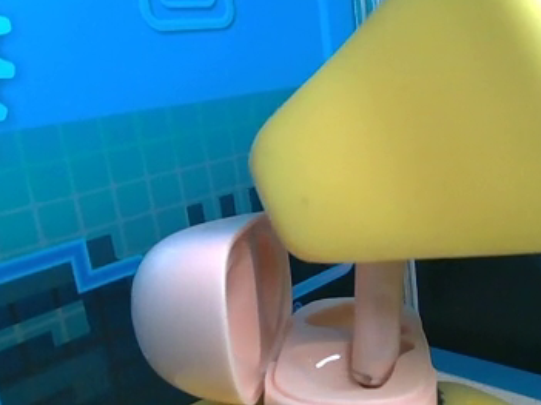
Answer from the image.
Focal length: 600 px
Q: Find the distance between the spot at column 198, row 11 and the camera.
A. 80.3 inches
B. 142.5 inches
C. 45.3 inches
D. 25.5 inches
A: D.
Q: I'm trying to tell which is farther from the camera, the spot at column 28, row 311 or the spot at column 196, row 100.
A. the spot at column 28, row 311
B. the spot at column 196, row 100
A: B.
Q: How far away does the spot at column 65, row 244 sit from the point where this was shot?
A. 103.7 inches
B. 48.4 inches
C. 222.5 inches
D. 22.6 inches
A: D.
